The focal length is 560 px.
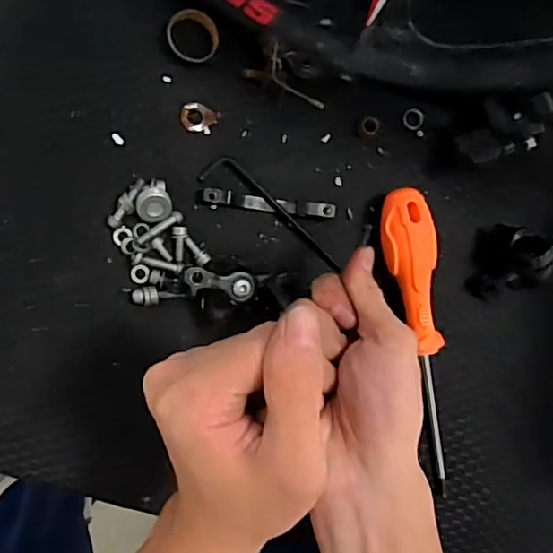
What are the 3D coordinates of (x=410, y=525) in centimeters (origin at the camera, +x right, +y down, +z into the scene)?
(6.0, 11.5, 26.5)

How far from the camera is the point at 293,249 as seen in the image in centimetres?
37.1

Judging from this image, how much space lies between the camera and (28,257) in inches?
12.58

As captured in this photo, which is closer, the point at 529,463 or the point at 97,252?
the point at 97,252

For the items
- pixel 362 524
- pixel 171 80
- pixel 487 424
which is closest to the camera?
pixel 362 524

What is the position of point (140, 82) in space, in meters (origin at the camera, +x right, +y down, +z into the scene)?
(-0.085, -0.120, 0.340)

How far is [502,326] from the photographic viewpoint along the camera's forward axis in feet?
1.319

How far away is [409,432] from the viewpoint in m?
0.267

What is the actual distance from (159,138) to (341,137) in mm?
122

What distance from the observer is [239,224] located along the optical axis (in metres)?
0.361

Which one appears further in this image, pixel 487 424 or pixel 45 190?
pixel 487 424

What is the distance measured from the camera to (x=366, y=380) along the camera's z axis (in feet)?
0.873

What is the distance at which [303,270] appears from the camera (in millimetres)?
371

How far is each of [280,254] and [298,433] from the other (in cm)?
18.4

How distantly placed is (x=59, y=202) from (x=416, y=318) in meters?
0.235

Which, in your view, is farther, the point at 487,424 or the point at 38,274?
the point at 487,424

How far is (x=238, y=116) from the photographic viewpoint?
1.182 feet

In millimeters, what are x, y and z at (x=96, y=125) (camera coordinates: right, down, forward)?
(-110, -92, 330)

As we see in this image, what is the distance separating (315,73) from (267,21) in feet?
0.150

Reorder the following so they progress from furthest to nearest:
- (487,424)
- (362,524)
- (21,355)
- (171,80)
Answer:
(487,424), (171,80), (21,355), (362,524)

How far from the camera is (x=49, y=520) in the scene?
414 millimetres

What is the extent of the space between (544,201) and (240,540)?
32.2 cm

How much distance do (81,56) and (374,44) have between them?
0.609 feet
